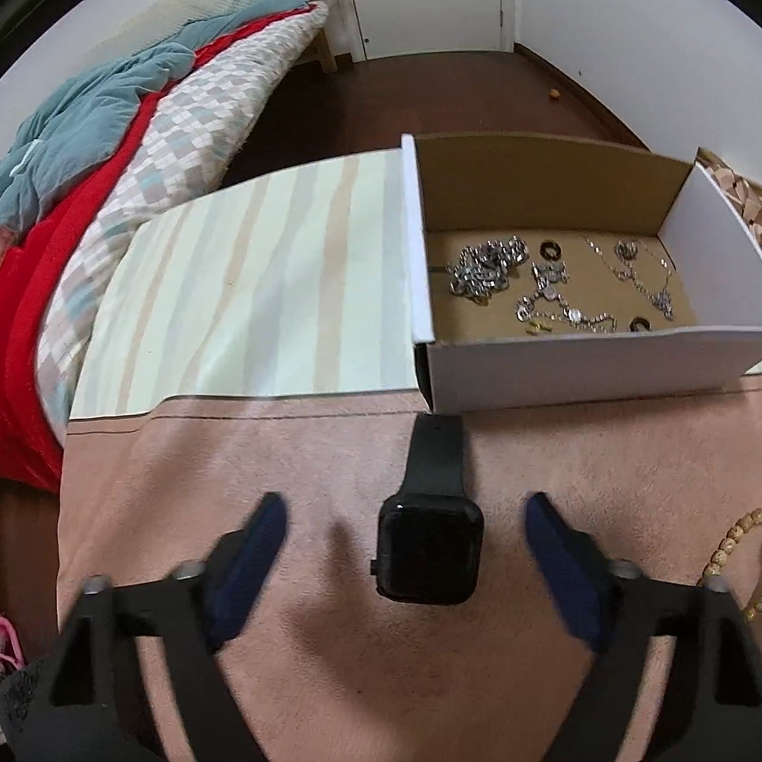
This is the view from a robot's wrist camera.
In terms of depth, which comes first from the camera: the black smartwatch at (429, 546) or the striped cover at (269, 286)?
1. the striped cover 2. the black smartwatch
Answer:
2. the black smartwatch
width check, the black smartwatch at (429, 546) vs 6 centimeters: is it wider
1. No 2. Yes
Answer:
1. No
